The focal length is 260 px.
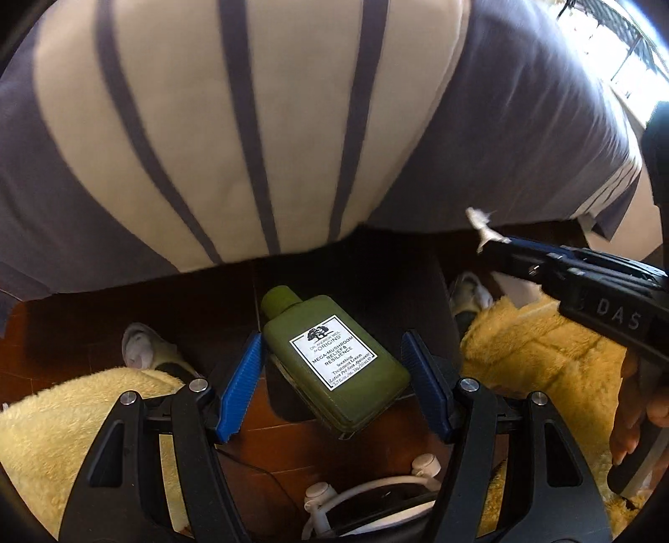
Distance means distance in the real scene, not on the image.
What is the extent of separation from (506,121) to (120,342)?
0.620 meters

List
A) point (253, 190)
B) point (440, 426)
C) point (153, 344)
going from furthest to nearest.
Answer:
point (153, 344) > point (253, 190) > point (440, 426)

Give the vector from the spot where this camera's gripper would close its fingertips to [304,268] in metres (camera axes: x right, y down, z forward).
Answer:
(-0.029, -0.036, 0.109)

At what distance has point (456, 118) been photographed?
0.113 meters

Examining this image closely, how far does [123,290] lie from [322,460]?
497 millimetres

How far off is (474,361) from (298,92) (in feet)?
1.275

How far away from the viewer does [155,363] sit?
30.1 centimetres

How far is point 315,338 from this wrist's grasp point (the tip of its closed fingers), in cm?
2.4

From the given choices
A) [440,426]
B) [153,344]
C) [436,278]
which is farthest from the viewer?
[153,344]

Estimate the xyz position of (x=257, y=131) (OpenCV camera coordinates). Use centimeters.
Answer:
(-3.6, -6.3, 10.1)

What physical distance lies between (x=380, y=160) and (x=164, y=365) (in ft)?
1.271

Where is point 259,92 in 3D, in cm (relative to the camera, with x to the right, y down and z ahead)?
(-3.1, -7.1, 8.3)

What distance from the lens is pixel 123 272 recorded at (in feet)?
0.571

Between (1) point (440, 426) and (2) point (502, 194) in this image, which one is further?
(2) point (502, 194)

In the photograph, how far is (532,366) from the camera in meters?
0.234

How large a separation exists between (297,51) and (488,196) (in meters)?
0.206

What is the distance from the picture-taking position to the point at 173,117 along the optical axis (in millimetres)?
78

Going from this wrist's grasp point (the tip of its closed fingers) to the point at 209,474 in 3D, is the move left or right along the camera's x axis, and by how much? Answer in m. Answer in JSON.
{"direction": "left", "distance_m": 0.028}

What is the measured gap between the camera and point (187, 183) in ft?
0.382

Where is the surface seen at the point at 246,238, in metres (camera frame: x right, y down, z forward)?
(-0.067, -0.023, 0.185)

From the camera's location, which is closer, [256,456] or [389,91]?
[389,91]

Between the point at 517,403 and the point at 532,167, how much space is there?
20.0 centimetres

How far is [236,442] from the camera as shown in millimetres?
347

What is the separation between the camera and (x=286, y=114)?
0.319 feet

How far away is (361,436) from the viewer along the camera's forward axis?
0.387 metres

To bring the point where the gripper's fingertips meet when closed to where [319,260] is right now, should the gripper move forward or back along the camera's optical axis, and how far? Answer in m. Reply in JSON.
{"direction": "forward", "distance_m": 0.115}

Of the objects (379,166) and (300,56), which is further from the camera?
(379,166)
